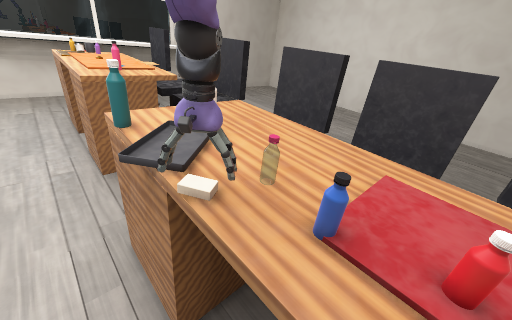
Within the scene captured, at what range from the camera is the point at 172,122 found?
0.856m

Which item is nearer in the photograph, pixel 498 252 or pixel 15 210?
pixel 498 252

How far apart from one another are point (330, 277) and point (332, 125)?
11.721 ft

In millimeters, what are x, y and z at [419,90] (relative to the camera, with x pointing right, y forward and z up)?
(802, 1114, 341)

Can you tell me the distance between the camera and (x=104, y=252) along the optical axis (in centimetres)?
119.9

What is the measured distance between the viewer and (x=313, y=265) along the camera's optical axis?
0.389 meters

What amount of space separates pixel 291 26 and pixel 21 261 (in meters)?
5.917

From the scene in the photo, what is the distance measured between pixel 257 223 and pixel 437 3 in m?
4.764

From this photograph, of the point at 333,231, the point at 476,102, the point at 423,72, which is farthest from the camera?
the point at 423,72

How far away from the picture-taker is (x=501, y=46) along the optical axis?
308.8cm

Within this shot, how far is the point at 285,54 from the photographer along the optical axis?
1.629m

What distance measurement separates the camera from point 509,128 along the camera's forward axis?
3217mm

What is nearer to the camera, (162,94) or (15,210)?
(15,210)

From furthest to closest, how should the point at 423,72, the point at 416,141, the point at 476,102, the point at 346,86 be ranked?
the point at 346,86 → the point at 416,141 → the point at 423,72 → the point at 476,102

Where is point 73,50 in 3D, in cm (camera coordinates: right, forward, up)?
(-189.2, 235.4, 113.5)

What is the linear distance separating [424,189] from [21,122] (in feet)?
11.657

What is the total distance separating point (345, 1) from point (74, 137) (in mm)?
4985

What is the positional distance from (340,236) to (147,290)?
1.016 metres

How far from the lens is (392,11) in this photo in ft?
12.693

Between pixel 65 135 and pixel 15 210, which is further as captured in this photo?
pixel 65 135

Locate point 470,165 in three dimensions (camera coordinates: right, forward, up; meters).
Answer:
(2.698, 2.857, -0.069)

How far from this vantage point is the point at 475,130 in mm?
3478

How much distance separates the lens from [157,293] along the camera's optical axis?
1.026m
